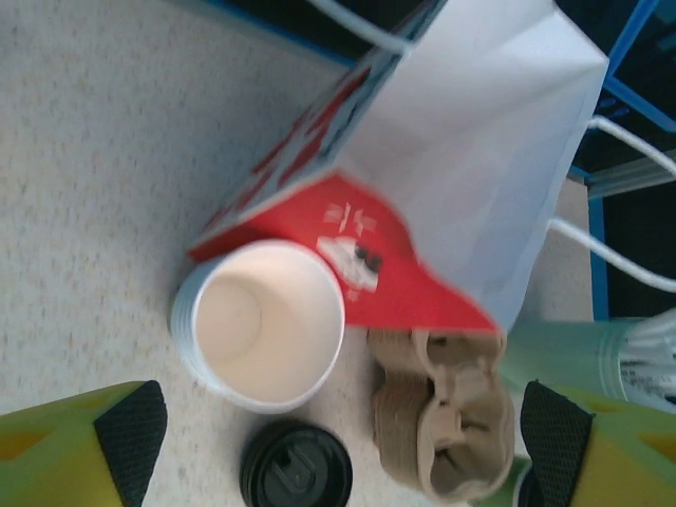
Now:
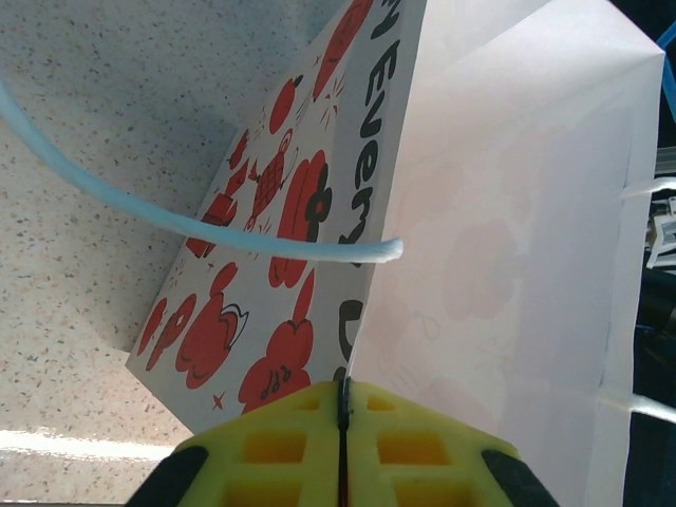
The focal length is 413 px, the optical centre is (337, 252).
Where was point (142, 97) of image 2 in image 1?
out of view
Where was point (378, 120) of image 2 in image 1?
moved
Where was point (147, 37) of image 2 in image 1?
out of view
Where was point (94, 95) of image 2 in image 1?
out of view
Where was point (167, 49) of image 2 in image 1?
out of view
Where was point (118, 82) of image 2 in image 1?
out of view
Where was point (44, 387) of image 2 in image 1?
out of view
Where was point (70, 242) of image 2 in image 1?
out of view
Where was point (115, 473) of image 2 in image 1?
out of view
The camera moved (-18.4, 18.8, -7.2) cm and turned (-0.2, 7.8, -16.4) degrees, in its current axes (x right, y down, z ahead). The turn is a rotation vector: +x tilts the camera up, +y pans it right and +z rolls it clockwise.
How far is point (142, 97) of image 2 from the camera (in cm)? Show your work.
In image 1: out of view, so can't triangulate
Estimated depth: about 30.1 cm
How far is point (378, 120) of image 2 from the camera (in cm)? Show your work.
In image 1: it moved, so can't triangulate
Estimated depth: about 11.7 cm
